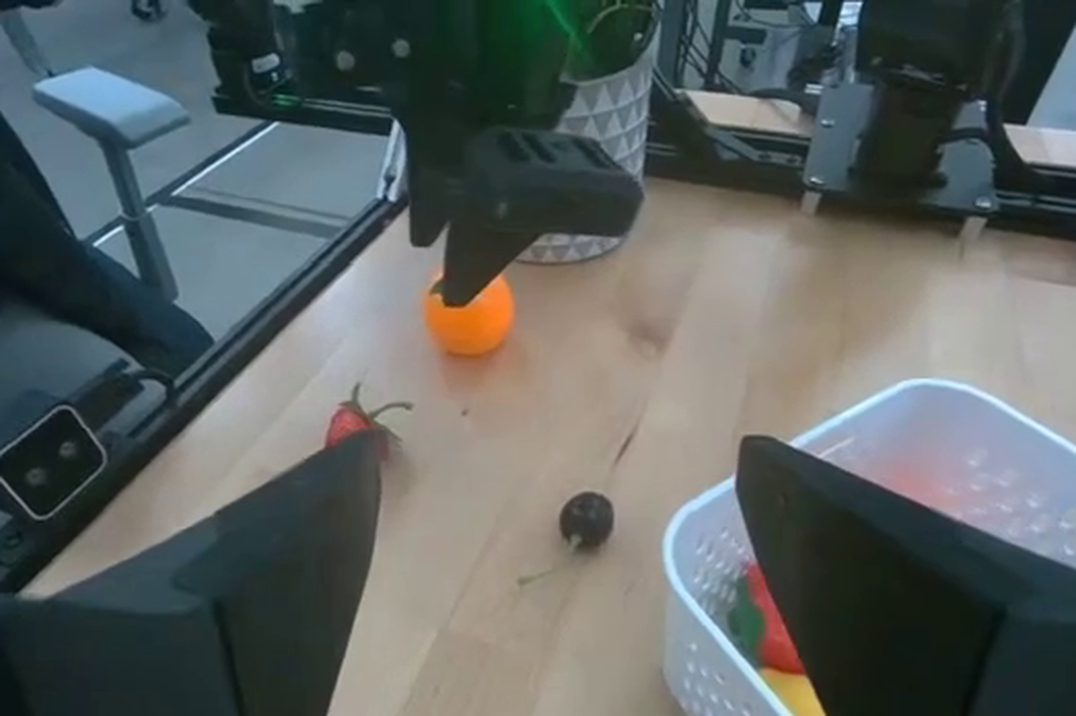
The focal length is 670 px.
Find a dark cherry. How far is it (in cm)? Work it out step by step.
Position in the image: (587, 521)
Edge pixels: (586, 492), (586, 552)
Size in the image = 552 - 492 = 60 px
Physical size ~ 2.7 cm
Distance from the camera = focal length * physical size / size in the image = 670 * 2.7 / 60 = 30.2 cm
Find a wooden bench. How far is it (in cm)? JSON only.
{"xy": [747, 352], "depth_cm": 39.5}
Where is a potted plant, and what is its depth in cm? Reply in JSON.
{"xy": [595, 83], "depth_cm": 38.8}
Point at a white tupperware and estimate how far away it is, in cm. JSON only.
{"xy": [1017, 488], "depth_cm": 24.2}
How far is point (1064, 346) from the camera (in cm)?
38.5
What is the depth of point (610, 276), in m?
0.459
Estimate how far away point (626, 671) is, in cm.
26.3
